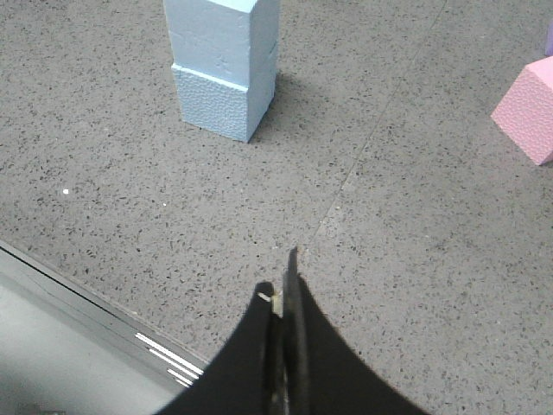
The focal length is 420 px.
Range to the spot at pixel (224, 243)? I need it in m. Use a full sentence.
In camera coordinates, the spot at pixel (224, 243) has a depth of 0.304 m.

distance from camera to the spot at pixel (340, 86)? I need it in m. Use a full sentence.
The camera's distance to the spot at pixel (340, 86) comes out to 0.393 m.

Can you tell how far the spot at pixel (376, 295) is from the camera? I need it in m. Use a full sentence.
Measured from the camera, the spot at pixel (376, 295) is 0.290 m away.

